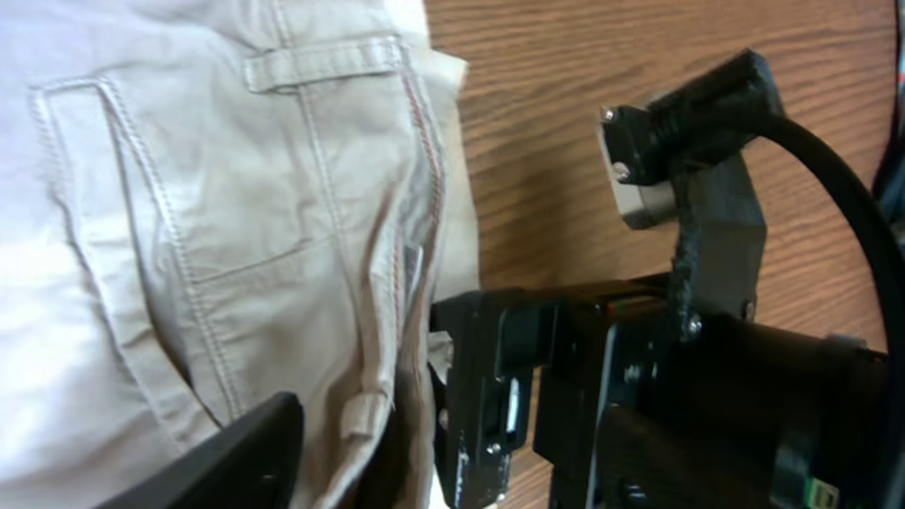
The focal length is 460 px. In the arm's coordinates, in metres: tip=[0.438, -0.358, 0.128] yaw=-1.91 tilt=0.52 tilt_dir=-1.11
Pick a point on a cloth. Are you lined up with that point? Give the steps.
Cloth: at (236, 209)
Spot straight below the gripper: (350, 304)
Gap right in the image ~ -0.047 m
Gap up in the image ~ 0.042 m
Image right, in the arm's axes = (cos(yaw), sin(yaw)) = (cos(-1.91), sin(-1.91)) = (-0.333, -0.943)
Image up, in the arm's axes = (-sin(yaw), cos(yaw)) = (0.943, -0.333)
Move = gap right * image right + gap up * image up = -0.047 * (-0.333, -0.943) + 0.042 * (0.943, -0.333) = (0.055, 0.030) m
New position = tip + move = (0.438, -0.358) + (0.055, 0.030) = (0.493, -0.328) m
Distance to move = sqrt(0.055**2 + 0.030**2) = 0.063 m
Lined up (within 0.02 m)? 0.063 >= 0.02, so no
